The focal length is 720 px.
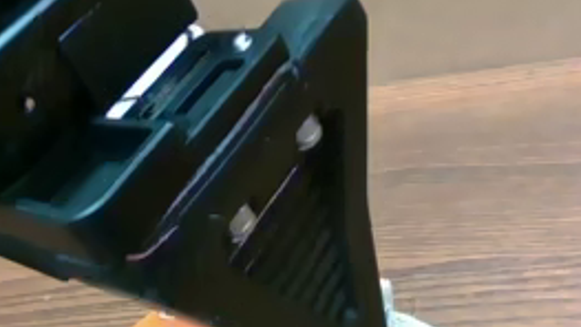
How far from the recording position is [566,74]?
0.57 metres

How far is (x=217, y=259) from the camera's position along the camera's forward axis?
0.360 feet

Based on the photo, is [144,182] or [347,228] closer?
[144,182]

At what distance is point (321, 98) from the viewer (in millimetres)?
121

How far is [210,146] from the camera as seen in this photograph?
104 mm

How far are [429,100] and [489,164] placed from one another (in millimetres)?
116

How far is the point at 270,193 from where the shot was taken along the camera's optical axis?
0.392ft

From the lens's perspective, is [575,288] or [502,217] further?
[502,217]

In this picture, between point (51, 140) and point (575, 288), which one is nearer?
point (51, 140)

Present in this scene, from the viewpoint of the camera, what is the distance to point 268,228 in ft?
0.41

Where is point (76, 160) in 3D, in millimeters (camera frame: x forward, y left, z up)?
(104, 32, 1)

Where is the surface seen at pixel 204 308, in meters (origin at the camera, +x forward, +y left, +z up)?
(0.110, 0.013, -0.022)

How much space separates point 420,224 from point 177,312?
13.82 inches

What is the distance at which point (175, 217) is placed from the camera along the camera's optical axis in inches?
3.89

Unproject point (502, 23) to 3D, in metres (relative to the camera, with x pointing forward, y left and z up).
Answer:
(0.589, -0.171, 0.114)

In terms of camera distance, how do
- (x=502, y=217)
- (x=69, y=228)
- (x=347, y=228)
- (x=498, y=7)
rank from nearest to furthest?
(x=69, y=228), (x=347, y=228), (x=502, y=217), (x=498, y=7)

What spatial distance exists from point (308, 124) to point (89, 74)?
1.52 inches

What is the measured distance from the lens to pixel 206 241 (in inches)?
4.17

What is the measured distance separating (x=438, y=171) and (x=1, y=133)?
0.41 meters

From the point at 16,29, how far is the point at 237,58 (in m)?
0.03

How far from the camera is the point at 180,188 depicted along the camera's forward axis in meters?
0.10

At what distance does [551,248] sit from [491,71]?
9.55 inches

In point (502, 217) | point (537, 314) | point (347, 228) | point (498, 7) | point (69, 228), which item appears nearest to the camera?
point (69, 228)
